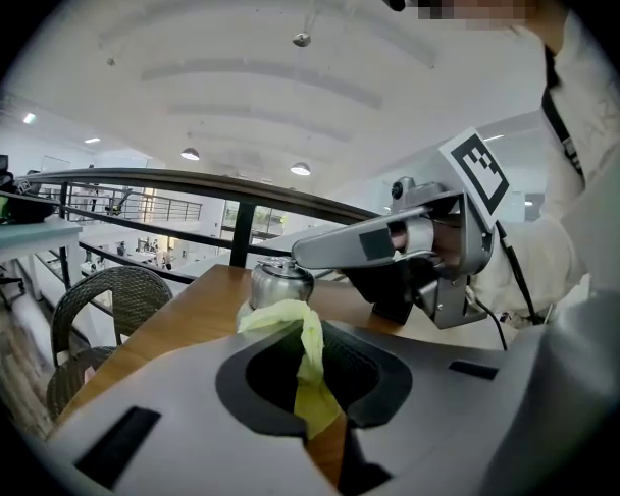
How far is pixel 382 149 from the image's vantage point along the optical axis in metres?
2.504

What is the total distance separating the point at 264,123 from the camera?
11.263 ft

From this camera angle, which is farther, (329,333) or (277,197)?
(277,197)

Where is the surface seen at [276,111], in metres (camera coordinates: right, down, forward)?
(-0.832, -3.330, 2.976)

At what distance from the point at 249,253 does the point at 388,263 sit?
1.788 feet

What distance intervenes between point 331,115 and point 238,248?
3.954m

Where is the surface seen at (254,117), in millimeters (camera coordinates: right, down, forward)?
(-1495, -3444, 3218)

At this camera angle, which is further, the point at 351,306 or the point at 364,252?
the point at 351,306

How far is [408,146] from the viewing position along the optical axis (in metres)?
1.809

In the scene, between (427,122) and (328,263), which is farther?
(427,122)

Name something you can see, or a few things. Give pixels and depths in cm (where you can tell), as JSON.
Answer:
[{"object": "container", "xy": [280, 283], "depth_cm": 10.4}, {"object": "cloth", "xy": [305, 343]}]

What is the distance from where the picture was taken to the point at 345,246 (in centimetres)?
10.4

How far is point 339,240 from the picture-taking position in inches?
4.14

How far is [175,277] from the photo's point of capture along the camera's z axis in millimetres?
518

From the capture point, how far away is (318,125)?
3.307 meters

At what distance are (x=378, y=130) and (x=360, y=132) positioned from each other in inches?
30.39

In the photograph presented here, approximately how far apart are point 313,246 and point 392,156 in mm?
2978

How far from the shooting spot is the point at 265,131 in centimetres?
375.6
